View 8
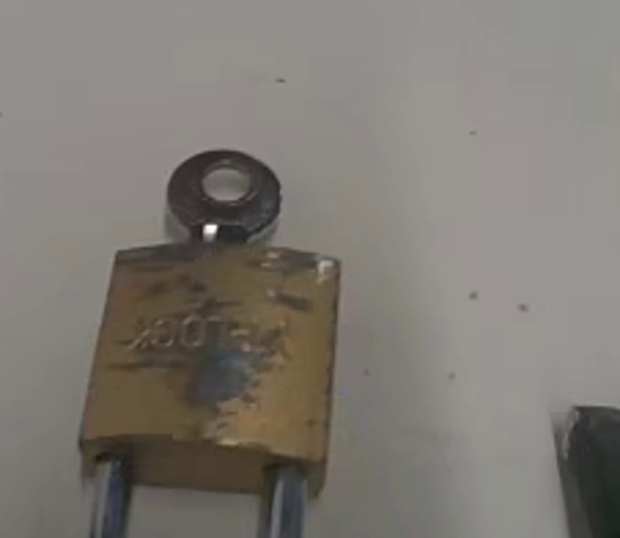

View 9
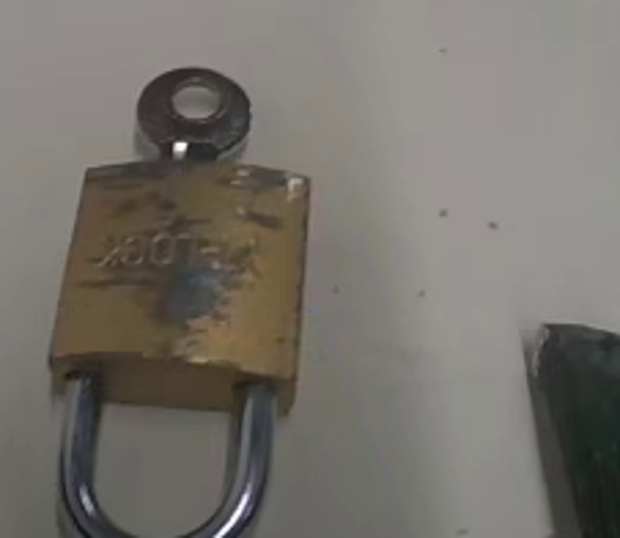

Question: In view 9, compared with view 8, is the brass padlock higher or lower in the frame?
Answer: higher

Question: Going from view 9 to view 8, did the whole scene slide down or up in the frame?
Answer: down

